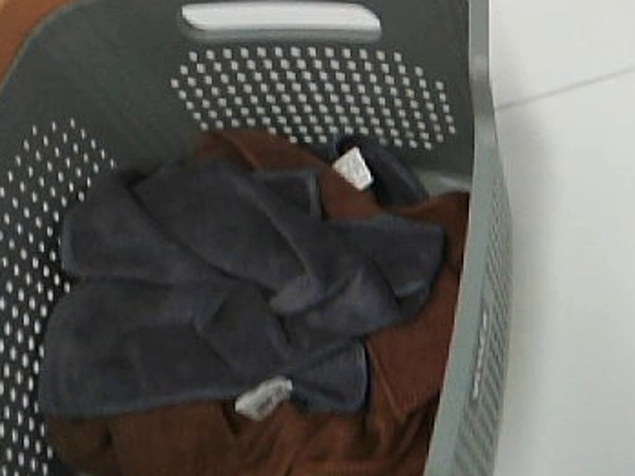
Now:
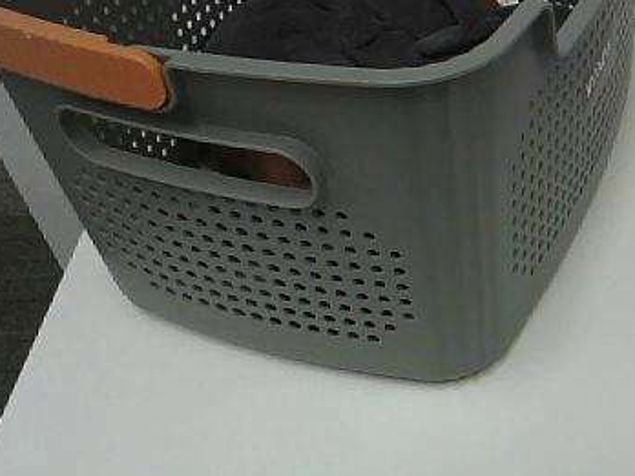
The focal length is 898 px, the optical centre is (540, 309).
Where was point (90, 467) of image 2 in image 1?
out of view
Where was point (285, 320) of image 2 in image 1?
out of view
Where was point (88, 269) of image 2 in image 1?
out of view
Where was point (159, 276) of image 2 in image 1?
out of view
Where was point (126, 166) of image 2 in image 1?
out of view
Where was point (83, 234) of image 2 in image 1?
out of view
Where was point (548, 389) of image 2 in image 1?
out of view
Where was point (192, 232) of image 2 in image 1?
out of view
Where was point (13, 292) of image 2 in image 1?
out of view
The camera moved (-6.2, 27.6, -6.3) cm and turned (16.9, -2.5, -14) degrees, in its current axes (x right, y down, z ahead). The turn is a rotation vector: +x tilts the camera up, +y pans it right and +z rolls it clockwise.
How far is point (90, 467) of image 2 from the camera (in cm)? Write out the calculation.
Same point in image 1: out of view, so can't triangulate
Depth by eye: about 42.9 cm
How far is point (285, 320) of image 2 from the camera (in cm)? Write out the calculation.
Same point in image 1: out of view, so can't triangulate
Depth by eye: about 44.1 cm
